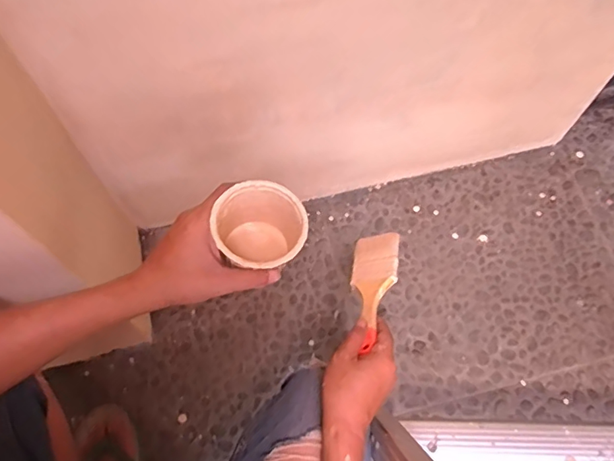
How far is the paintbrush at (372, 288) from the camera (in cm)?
63.3
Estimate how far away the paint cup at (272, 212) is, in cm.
49.8
